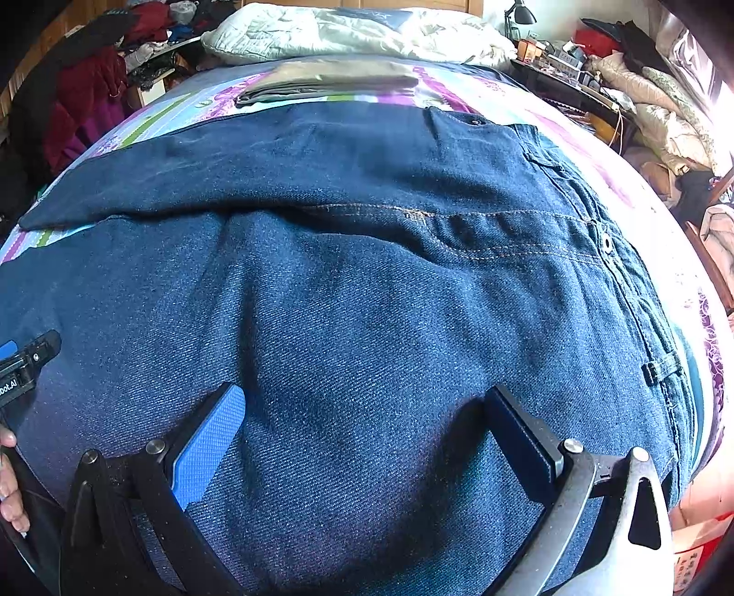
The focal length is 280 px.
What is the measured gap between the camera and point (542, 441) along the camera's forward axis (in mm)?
66

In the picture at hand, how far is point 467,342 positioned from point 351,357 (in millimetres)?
52

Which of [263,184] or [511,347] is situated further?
[263,184]

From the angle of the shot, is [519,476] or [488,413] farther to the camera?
[488,413]

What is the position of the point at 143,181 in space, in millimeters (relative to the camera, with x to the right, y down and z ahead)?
(-233, -131, 208)

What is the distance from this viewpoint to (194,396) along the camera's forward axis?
0.345 feet

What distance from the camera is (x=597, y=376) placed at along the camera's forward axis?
0.107m

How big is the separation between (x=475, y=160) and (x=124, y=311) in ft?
0.948

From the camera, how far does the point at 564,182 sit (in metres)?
0.208

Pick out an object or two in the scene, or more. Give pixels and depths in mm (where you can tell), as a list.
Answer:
- pale quilt (358, 32)
- folded grey-green garment (330, 80): 354 mm
- pants (367, 274): 141 mm
- lamp (520, 16)

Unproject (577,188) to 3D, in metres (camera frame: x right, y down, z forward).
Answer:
(0.205, -0.114, 0.198)

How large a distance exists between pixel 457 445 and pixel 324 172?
0.634 feet

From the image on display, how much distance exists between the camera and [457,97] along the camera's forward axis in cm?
40.8

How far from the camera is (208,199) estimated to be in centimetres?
17.4

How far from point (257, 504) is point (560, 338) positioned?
0.513ft

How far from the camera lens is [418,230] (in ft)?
0.524

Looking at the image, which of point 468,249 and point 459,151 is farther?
point 459,151

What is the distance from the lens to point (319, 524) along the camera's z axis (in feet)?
0.264
